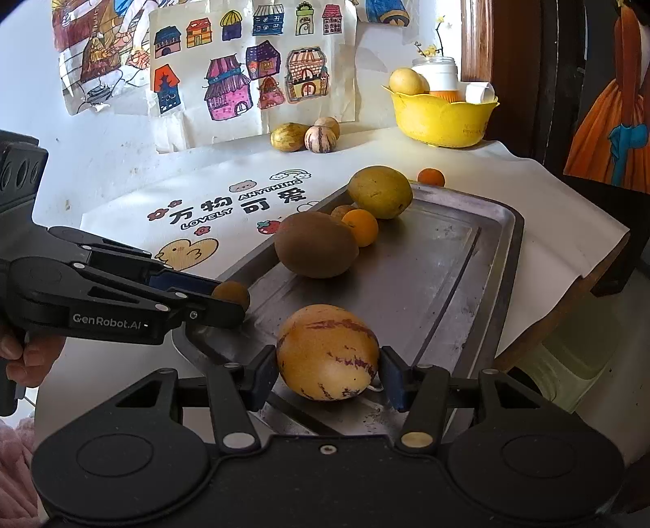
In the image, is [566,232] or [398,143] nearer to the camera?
[566,232]

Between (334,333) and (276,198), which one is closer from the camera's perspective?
(334,333)

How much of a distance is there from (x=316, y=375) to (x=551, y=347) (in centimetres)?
58.4

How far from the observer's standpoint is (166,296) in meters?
0.14

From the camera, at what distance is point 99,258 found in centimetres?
15.6

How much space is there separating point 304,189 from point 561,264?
1.011 ft

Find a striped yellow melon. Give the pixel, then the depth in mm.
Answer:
(328, 351), 120 mm

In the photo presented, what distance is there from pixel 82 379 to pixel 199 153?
1.342ft

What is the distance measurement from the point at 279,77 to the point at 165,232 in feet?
1.07

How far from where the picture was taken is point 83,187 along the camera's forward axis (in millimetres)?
382

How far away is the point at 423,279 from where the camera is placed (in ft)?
0.77

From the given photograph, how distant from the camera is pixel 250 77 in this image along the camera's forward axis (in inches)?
16.03

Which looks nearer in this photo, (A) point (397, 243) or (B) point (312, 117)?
(A) point (397, 243)

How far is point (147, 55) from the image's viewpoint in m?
0.31

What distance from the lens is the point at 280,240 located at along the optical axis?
0.23 m

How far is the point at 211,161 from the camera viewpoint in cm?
47.3

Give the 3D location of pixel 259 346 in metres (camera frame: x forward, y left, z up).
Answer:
(0.199, 0.047, -0.045)

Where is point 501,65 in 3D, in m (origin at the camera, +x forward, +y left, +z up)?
(0.424, -0.348, 0.434)
